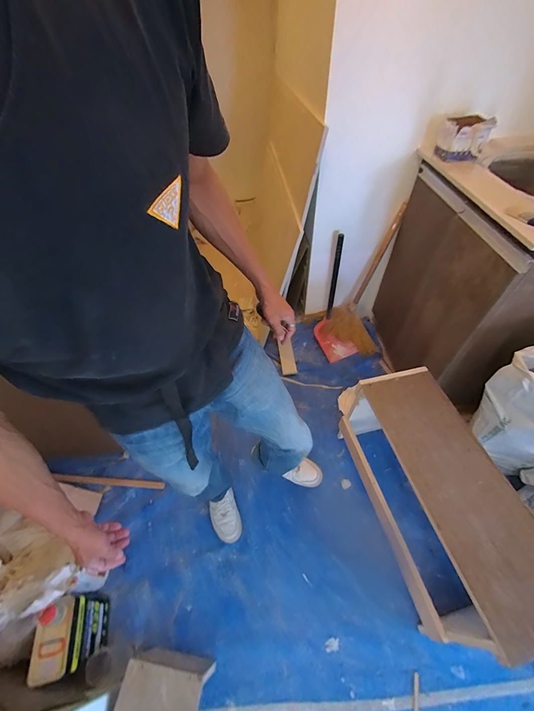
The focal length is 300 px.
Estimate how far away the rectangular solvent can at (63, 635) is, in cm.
86.3
